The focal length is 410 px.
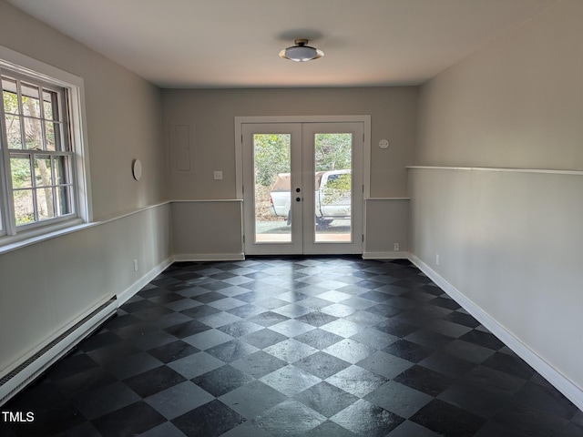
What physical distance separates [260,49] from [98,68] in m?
1.44

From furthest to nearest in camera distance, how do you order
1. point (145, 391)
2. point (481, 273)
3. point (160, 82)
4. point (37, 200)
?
point (160, 82)
point (481, 273)
point (37, 200)
point (145, 391)

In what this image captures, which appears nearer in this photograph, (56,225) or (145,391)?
(145,391)

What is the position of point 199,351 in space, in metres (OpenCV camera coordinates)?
(-0.65, 0.95, 2.93)

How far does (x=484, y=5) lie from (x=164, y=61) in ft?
9.16

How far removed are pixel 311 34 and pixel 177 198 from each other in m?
3.22

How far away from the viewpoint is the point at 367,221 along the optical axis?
5660 millimetres

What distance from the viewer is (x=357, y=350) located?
2938 mm

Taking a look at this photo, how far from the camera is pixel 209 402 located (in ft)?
7.57

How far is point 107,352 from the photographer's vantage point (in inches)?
115

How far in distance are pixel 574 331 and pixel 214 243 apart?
4295 mm

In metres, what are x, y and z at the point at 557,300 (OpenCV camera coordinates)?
(1.59, 0.49, 2.46)

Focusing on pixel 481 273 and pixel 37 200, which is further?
pixel 481 273

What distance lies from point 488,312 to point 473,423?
4.61 feet

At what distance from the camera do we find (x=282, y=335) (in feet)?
10.4

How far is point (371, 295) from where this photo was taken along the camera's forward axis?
13.5 feet

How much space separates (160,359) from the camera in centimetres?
282

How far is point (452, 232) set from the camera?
408cm

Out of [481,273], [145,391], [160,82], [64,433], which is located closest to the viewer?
[64,433]

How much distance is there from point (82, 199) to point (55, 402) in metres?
1.64

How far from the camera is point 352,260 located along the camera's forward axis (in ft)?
18.2

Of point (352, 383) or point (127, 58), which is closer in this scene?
point (352, 383)

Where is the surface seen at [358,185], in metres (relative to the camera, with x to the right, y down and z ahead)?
(0.91, -0.45, 5.61)
